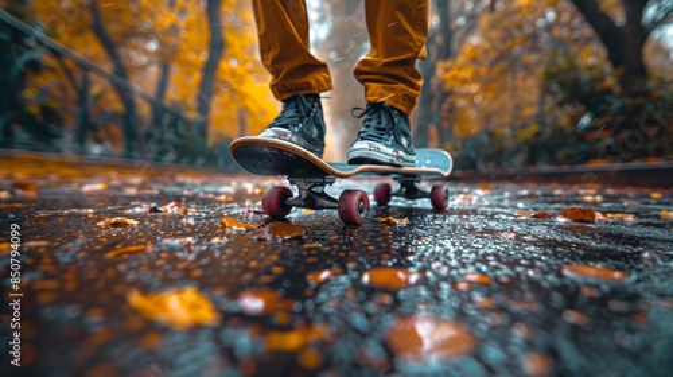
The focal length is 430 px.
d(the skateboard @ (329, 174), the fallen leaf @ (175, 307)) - 17 inches
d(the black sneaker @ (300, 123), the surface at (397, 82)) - 10 inches
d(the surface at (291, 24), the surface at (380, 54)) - 8 inches
